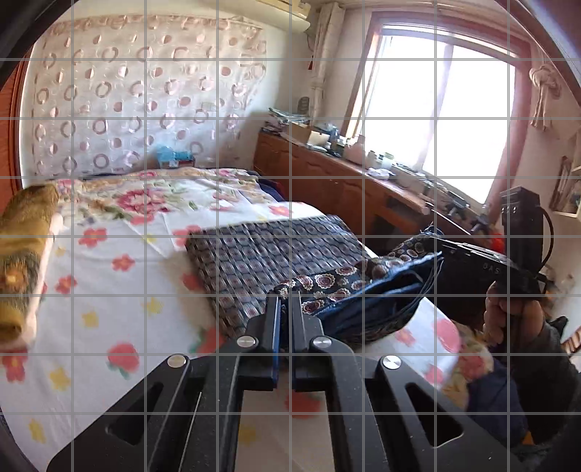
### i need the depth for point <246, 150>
211.9 cm from the camera.

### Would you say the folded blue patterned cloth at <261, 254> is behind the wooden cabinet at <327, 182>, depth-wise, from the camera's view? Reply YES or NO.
NO

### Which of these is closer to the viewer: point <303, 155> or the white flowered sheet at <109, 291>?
The white flowered sheet at <109, 291> is closer to the camera.

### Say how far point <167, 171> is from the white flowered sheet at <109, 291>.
It comes to 124.9 cm.

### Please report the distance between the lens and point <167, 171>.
Approximately 121.4 cm.

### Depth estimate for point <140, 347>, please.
It's roughly 16.4 cm from the lens.

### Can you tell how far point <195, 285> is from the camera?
Roughly 25.2 cm.

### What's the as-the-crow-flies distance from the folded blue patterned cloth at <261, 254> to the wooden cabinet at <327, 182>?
Around 142.8 cm.

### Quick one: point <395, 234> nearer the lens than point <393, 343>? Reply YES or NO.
NO

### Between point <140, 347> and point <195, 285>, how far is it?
About 10.5 cm, straight-line.

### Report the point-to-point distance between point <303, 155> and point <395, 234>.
They're about 94.6 cm apart.

